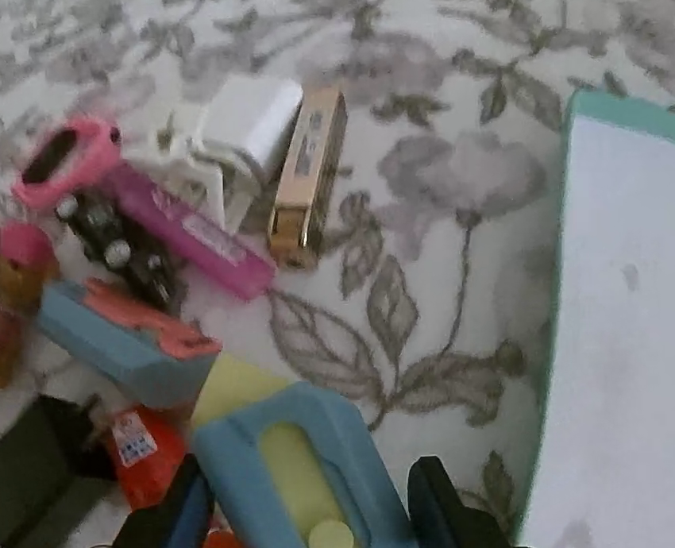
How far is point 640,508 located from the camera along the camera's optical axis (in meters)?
0.123

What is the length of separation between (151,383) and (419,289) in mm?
97

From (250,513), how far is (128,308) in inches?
3.89

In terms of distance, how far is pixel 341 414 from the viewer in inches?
4.12

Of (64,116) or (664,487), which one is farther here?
(64,116)

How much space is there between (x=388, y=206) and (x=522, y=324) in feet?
0.225

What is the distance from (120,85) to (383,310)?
0.724ft

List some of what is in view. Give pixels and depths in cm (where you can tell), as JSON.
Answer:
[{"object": "blue toy", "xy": [310, 477], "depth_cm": 9.9}, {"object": "tray", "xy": [552, 334]}]

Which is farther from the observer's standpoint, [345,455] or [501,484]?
[501,484]

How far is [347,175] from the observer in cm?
20.1

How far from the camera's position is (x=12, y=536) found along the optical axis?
12.3 centimetres

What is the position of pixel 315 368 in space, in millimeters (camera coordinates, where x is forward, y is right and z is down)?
(166, -7, 33)

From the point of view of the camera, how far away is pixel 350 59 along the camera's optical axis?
234 mm

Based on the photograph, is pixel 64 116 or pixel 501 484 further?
pixel 64 116

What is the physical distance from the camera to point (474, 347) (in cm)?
16.0

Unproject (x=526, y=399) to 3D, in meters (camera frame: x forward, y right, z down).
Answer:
(0.149, 0.063, 0.040)

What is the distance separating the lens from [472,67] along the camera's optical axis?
0.219 meters

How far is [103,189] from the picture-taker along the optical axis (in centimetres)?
17.4
